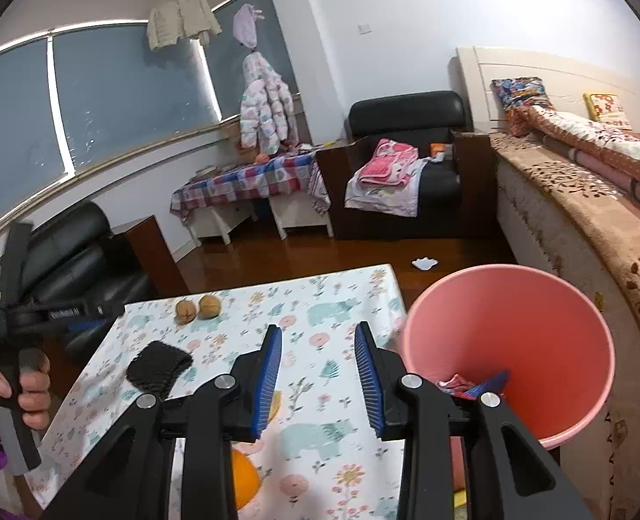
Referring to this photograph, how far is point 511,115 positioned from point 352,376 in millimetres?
1675

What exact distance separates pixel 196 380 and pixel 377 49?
83.09 inches

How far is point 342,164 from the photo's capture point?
132.4cm

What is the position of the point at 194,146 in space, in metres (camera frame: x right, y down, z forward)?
(-1.107, -1.015, 2.057)

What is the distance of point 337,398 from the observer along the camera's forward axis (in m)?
0.225

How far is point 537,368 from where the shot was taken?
0.244m

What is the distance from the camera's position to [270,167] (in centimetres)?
151.2

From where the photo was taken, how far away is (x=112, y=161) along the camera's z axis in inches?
52.99

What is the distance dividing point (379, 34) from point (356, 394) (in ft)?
6.980

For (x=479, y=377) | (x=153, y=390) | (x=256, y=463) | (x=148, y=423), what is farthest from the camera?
(x=479, y=377)

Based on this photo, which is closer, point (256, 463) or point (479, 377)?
point (256, 463)

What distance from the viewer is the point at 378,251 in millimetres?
1377

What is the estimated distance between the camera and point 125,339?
36.8 cm

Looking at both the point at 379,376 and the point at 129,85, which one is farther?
the point at 129,85

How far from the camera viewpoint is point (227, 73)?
1995 millimetres

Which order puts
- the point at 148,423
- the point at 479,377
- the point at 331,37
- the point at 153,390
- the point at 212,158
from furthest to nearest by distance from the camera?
1. the point at 212,158
2. the point at 331,37
3. the point at 479,377
4. the point at 153,390
5. the point at 148,423

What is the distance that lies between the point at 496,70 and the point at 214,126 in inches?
95.00

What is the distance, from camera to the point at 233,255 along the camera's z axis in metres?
1.832

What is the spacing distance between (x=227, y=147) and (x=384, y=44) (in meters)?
1.765

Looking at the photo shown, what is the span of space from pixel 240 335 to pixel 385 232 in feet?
3.946

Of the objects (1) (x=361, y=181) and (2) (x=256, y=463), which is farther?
(1) (x=361, y=181)

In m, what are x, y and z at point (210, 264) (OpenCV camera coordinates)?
(-0.779, 0.030, 1.813)

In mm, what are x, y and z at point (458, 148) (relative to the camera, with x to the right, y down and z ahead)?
(635, -514, 1045)
